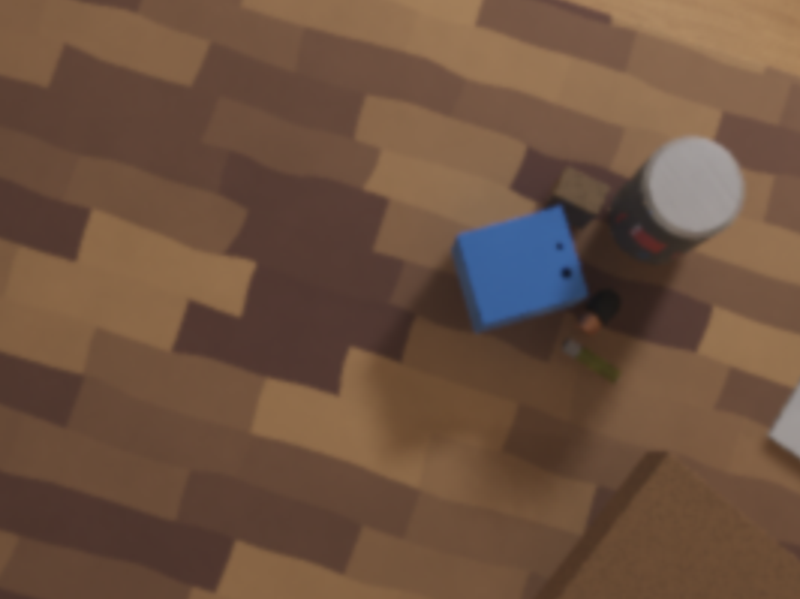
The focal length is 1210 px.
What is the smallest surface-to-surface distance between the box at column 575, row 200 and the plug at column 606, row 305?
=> Around 5 cm.
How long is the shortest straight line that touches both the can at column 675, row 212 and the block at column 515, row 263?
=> Around 4 cm.
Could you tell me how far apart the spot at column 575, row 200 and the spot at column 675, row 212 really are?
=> Around 8 cm.
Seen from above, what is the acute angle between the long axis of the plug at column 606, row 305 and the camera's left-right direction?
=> Around 46°.
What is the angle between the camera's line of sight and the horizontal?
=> Around 83°.
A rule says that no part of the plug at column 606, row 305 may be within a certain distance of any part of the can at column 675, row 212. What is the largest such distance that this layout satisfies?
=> Around 3 cm.
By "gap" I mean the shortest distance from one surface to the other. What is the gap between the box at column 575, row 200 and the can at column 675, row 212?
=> Around 1 cm.
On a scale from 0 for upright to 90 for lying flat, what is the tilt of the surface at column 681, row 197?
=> Around 90°.
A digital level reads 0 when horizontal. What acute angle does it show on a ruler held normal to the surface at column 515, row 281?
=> Around 90°.
